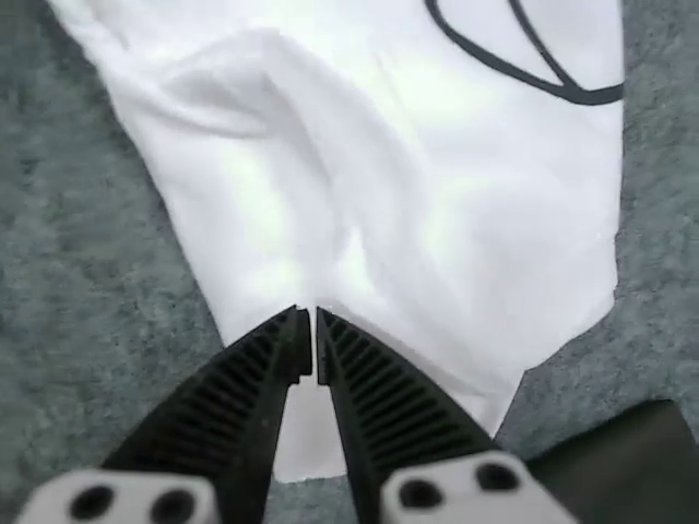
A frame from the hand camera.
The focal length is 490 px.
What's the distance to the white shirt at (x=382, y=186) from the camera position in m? 0.14 m
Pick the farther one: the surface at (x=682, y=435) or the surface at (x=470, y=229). the surface at (x=682, y=435)
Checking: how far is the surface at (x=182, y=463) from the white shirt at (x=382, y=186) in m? 0.09 m
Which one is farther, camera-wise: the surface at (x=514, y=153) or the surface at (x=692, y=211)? the surface at (x=692, y=211)
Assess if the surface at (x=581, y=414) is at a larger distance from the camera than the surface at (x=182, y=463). yes
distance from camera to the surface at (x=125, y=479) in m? 0.07 m
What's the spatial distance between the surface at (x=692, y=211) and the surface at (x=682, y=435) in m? 0.09 m
